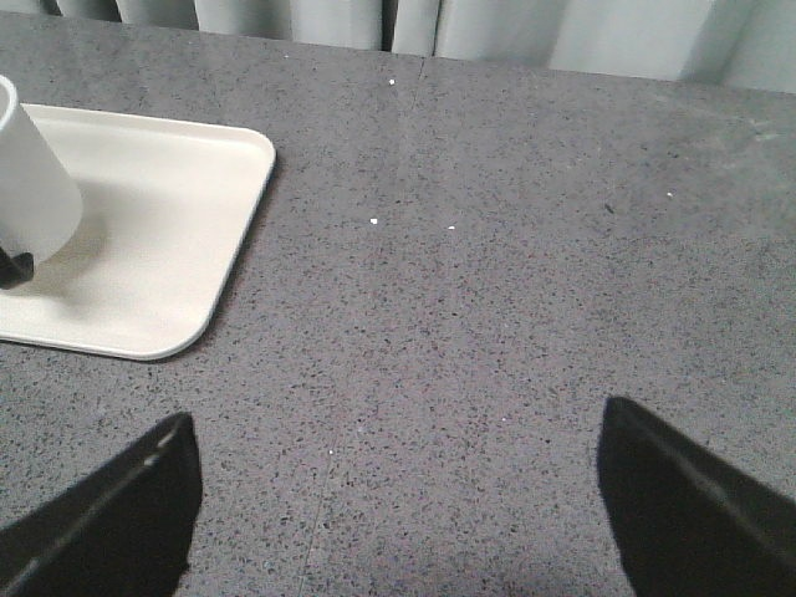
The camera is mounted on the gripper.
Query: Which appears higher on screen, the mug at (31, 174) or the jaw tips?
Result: the mug at (31, 174)
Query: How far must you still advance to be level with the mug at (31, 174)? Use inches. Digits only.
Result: 9.8
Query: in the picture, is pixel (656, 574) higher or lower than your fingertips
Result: lower
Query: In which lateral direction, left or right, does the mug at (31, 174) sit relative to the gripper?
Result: left
